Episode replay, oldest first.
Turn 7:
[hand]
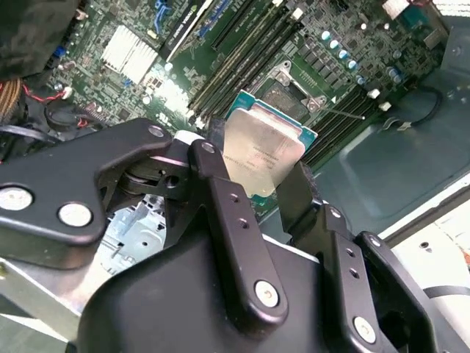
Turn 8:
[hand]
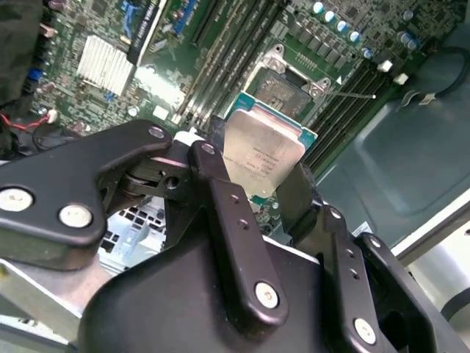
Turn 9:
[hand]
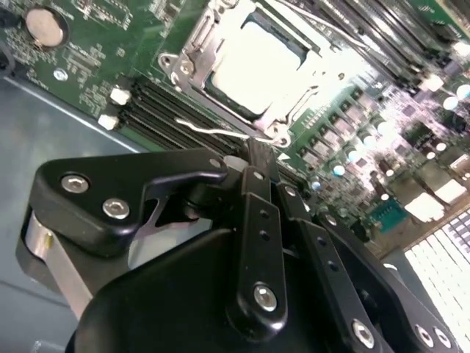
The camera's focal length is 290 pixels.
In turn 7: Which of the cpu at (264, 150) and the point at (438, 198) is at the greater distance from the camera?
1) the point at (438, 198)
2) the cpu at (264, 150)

1

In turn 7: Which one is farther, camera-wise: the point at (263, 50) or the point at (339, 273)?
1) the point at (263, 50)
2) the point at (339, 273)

1

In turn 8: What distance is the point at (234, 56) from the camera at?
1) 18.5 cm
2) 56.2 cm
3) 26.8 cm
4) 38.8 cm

3

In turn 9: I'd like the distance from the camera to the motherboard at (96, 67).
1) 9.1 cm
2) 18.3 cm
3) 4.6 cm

2

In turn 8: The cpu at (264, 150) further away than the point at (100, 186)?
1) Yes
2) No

1

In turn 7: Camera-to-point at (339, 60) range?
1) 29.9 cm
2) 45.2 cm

1

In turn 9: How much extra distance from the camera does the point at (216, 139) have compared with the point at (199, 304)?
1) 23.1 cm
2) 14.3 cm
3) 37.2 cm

2

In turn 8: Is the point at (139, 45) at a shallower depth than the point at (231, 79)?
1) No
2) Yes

2

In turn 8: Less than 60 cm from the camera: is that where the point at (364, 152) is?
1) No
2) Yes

2

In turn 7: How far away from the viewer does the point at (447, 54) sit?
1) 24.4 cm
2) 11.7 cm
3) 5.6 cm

1

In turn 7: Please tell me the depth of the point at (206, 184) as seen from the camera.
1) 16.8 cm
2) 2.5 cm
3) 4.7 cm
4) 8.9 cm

4

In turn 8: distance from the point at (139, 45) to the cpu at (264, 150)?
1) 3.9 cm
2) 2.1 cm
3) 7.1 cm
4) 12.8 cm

4

